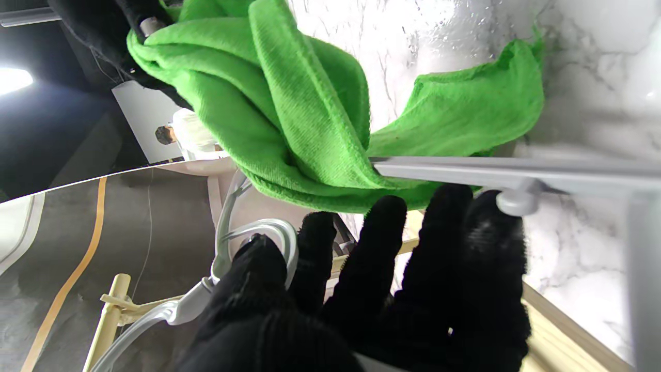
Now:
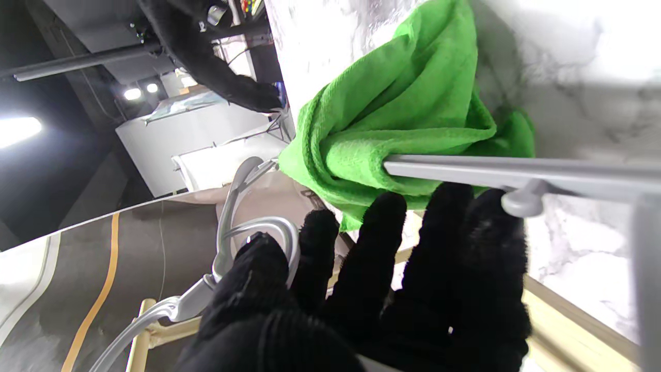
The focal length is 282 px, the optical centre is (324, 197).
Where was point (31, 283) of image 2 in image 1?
[12, 243]
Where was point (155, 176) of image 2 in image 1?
[151, 141]
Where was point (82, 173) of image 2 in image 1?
[75, 132]
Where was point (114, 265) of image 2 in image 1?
[99, 232]
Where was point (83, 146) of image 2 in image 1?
[77, 105]
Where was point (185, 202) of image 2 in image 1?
[176, 172]
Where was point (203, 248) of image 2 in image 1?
[192, 223]
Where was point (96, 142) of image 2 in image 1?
[90, 101]
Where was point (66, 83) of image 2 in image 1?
[61, 36]
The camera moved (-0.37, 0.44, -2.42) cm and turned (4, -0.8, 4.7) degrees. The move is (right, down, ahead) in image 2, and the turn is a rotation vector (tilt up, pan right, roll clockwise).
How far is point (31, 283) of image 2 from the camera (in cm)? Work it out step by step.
Match in image 1: (12, 243)
Lens distortion: too large to triangulate
Estimated depth ≈ 71.1 cm
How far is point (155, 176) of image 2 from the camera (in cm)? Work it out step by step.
Match in image 1: (151, 141)
Lens distortion: small
Without the rotation = (151, 141) rotated by (-4, 0.8, -4.7) degrees = (155, 175)
Shift in y = 175 - 176 = -1 px, too small to triangulate
Estimated depth ≈ 504.5 cm
